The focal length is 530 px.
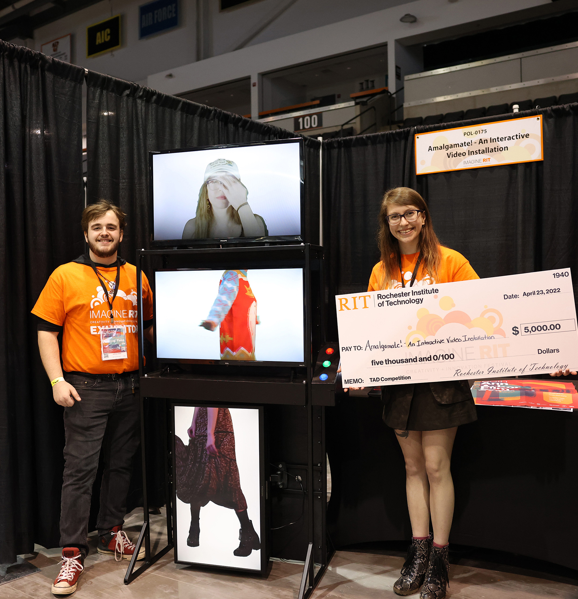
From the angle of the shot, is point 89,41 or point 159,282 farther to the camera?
point 89,41

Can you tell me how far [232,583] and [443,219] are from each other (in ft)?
7.79

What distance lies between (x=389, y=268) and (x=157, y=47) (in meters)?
9.35

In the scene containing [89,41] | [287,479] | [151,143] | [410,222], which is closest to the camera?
[410,222]

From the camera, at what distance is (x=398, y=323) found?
200cm

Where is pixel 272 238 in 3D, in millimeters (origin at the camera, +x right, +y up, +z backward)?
(-70, 257, -2225)

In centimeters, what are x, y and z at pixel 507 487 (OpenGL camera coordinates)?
(96, -82, -230)

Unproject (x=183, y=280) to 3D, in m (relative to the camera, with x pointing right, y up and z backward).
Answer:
(-0.46, 0.08, -2.27)

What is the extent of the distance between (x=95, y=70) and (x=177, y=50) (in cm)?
241

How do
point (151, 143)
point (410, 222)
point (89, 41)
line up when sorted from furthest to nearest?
point (89, 41)
point (151, 143)
point (410, 222)

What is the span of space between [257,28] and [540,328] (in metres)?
8.61

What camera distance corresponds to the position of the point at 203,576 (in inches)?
90.7

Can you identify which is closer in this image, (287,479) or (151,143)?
(287,479)

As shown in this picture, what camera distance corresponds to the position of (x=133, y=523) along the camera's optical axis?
2.87m

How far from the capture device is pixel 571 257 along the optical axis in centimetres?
304

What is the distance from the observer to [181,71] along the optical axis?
9452mm

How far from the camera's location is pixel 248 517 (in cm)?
226

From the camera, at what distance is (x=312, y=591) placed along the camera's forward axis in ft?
7.14

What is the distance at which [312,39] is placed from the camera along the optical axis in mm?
8368

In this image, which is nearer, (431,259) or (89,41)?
(431,259)

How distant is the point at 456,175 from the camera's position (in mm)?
3280

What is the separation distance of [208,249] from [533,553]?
1.89 metres

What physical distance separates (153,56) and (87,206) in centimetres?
855
